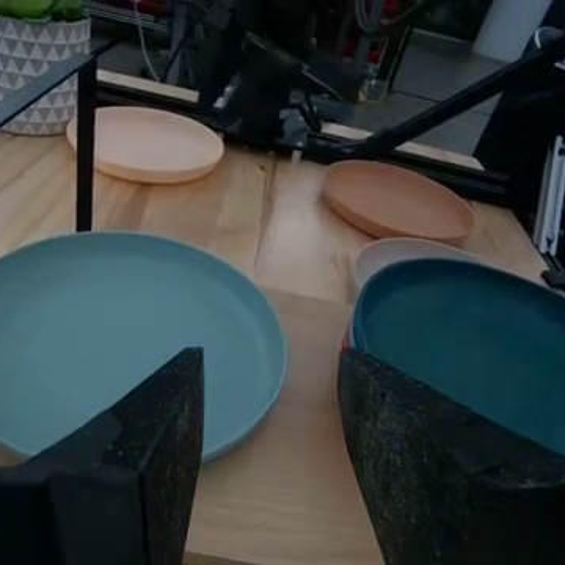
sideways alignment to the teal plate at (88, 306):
0.099 metres left
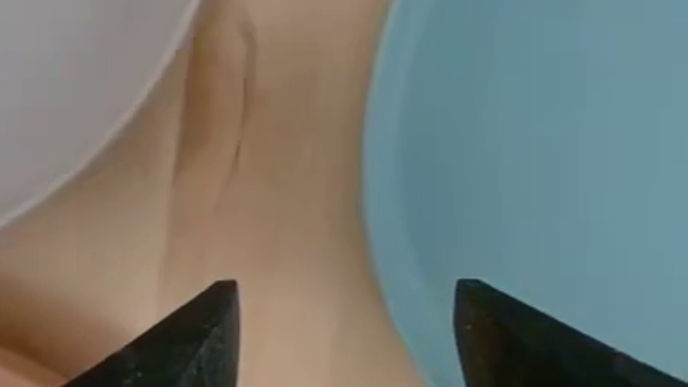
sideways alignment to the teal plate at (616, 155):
0.067 metres right
